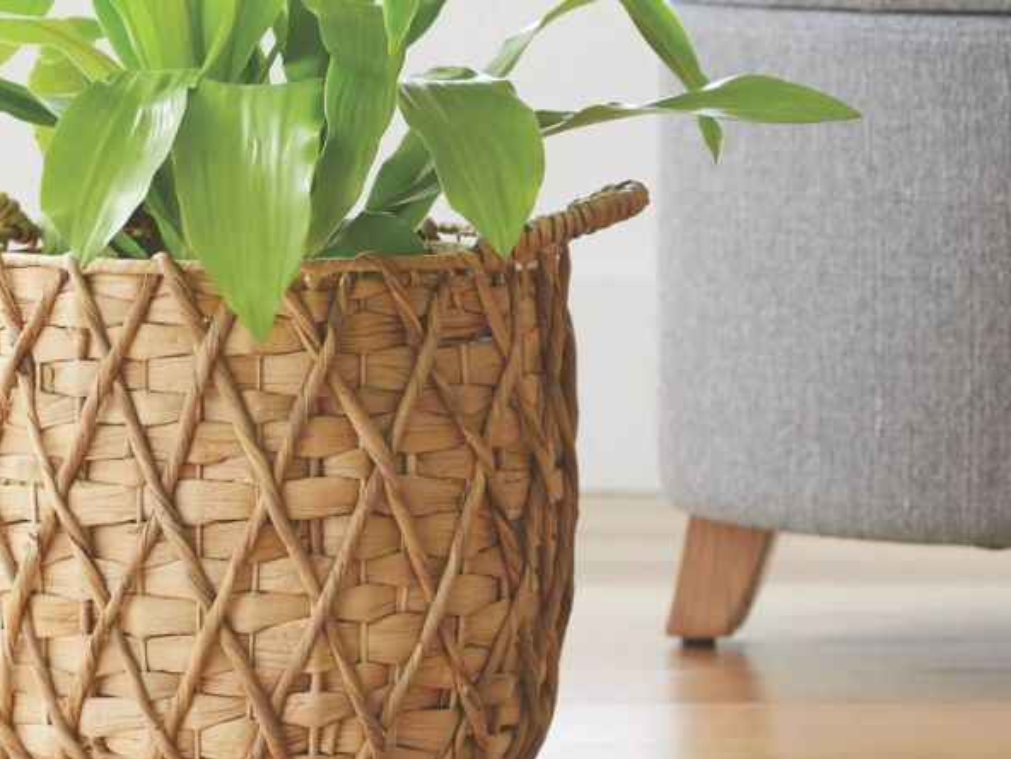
width of the tapered chair leg at (718, 580)? Give it in m. Answer in JSON.
Answer: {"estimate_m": 0.05}
wondering how long the tapered chair leg at (718, 580) is
Give it in m. Answer in JSON.
Answer: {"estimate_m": 0.08}
How far does the tapered chair leg at (718, 580) lie from the point of view of this shot? Give it in m. Answer in JSON.
Answer: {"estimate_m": 1.99}
distance from camera to the broad green leaf at (718, 105)? Give it in m. Answer in JSON.
Answer: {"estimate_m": 1.49}
